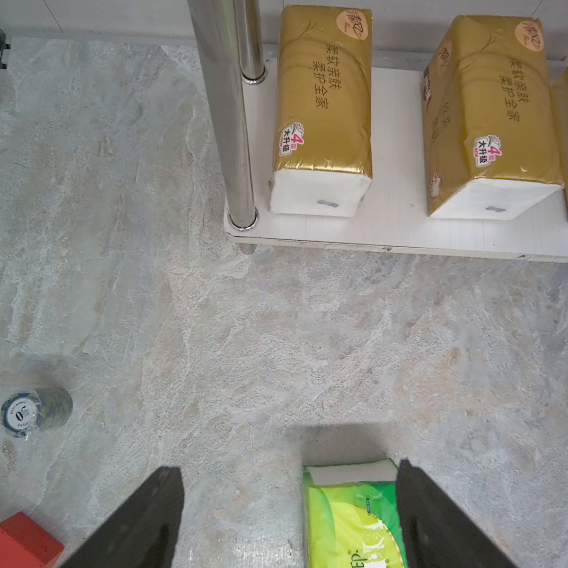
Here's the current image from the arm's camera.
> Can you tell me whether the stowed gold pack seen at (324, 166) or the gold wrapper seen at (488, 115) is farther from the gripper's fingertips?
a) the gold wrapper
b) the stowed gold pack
a
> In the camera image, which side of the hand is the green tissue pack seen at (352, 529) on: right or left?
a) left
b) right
b
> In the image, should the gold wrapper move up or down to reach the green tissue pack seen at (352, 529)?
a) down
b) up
a
